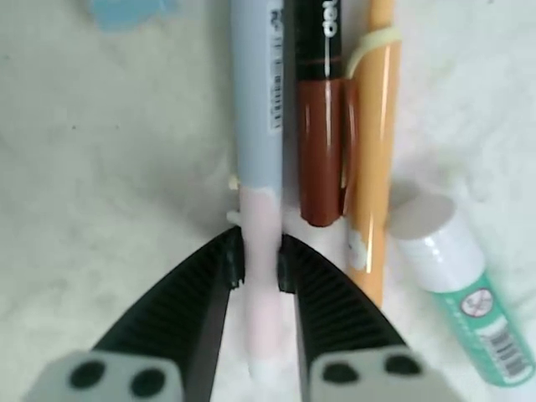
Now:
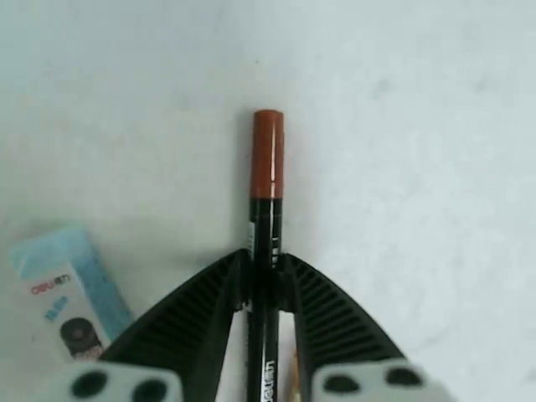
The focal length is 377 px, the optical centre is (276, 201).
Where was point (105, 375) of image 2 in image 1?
on the gripper
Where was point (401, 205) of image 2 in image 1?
out of view
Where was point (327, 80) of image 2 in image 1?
out of view
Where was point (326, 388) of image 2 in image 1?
on the gripper
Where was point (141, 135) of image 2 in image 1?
out of view
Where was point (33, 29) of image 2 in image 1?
out of view
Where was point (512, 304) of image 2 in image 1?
out of view
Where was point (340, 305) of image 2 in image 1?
on the gripper
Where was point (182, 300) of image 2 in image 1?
on the gripper
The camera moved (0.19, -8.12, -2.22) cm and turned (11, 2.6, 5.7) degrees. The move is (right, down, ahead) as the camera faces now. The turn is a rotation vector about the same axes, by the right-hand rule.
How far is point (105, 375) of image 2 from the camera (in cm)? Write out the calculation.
Match in image 1: it moves with the camera, so can't triangulate
Depth by eye ≈ 7.4 cm
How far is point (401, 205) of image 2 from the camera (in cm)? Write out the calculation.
Match in image 1: out of view, so can't triangulate
Depth by eye ≈ 13.5 cm
